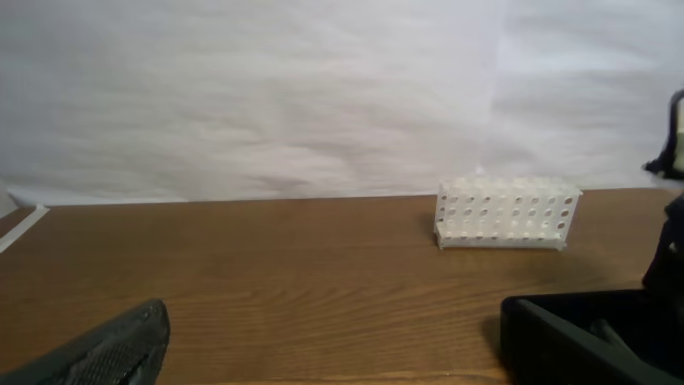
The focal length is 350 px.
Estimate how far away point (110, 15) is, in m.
0.53
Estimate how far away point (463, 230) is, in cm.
49.2
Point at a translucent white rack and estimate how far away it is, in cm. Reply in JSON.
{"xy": [497, 212], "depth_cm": 48.0}
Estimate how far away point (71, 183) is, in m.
0.64
